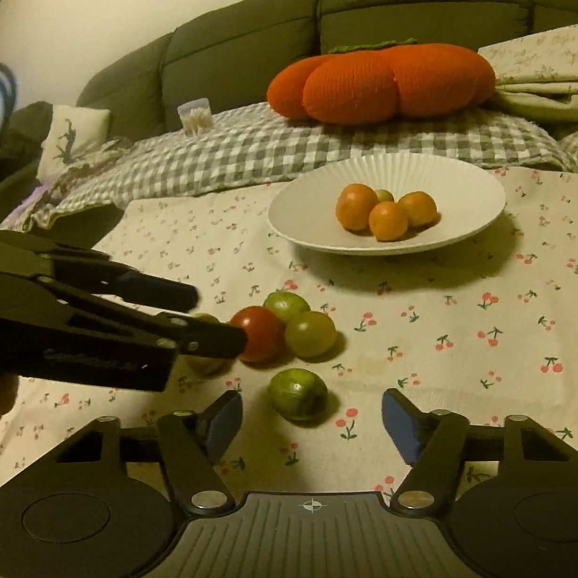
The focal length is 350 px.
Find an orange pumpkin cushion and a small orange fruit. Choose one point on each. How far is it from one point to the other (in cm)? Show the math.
Orange pumpkin cushion: pixel (432, 80), depth ≈ 35.3 cm
Small orange fruit: pixel (419, 206), depth ≈ 27.9 cm
Gap in the image plane ≈ 20.9 cm
Depth gap = 35.3 - 27.9 = 7.4 cm
Straight-line distance = sqrt(gap in the image plane^2 + depth gap^2) = sqrt(20.9^2 + 7.4^2) = 22.2 cm
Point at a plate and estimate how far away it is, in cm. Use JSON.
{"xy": [469, 197], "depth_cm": 28.8}
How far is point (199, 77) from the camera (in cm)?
90.6
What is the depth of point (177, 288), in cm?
19.9
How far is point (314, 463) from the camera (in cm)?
16.2
